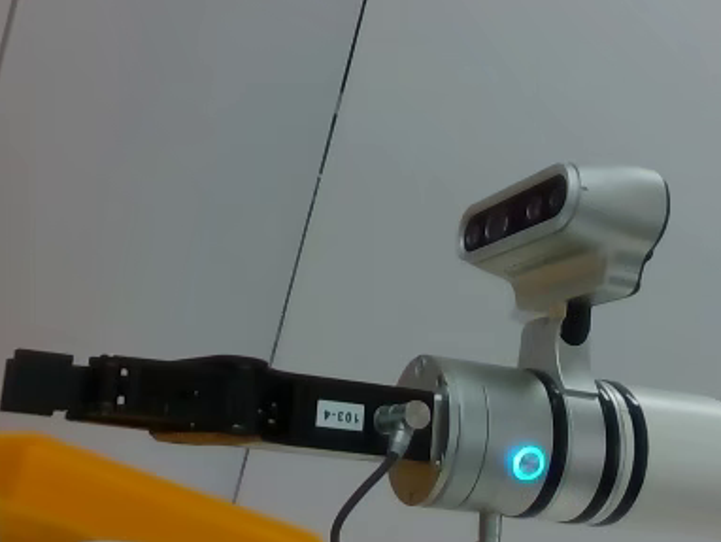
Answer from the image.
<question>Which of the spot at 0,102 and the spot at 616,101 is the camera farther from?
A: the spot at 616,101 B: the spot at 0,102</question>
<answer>A: the spot at 616,101</answer>
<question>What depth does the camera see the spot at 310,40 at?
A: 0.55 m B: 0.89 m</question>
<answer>B: 0.89 m</answer>
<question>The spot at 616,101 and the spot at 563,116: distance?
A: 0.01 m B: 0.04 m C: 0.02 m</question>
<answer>B: 0.04 m</answer>
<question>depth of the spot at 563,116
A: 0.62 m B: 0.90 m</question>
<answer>B: 0.90 m</answer>
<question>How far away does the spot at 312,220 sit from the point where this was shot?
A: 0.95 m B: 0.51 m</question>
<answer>A: 0.95 m</answer>
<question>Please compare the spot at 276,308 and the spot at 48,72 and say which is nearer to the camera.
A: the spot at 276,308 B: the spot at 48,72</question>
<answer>B: the spot at 48,72</answer>
